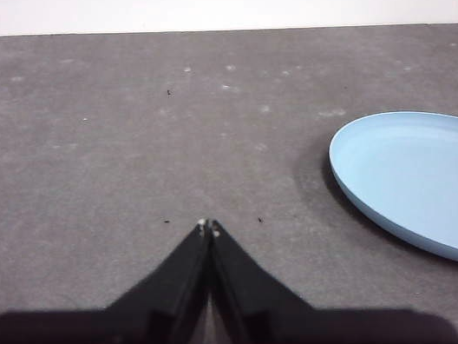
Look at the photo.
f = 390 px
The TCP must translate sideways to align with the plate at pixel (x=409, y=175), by 7.0 inches to the right.
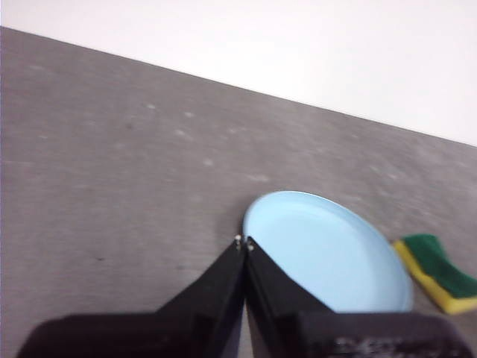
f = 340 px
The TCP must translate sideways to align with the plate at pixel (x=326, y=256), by 3.9 inches to the right.
